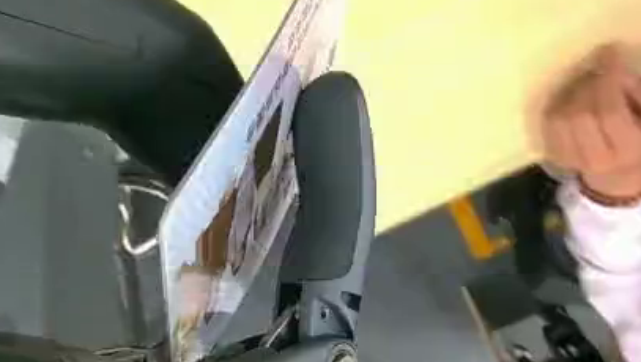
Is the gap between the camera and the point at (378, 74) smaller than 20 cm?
no
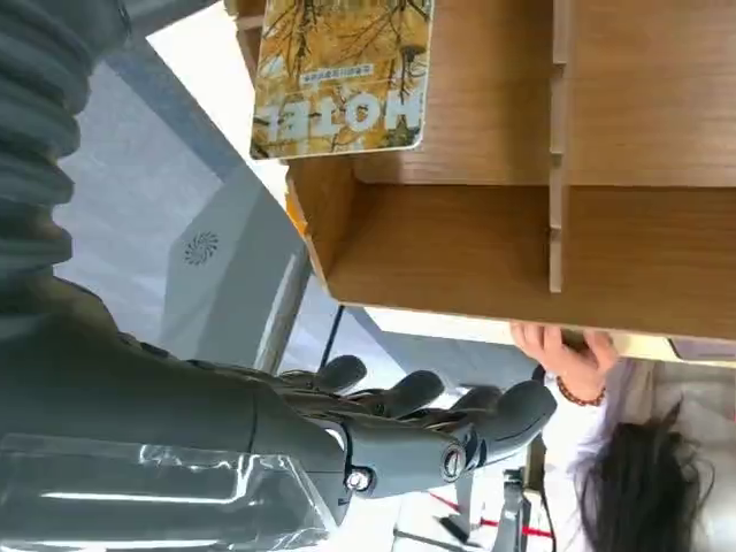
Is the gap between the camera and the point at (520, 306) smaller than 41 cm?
yes
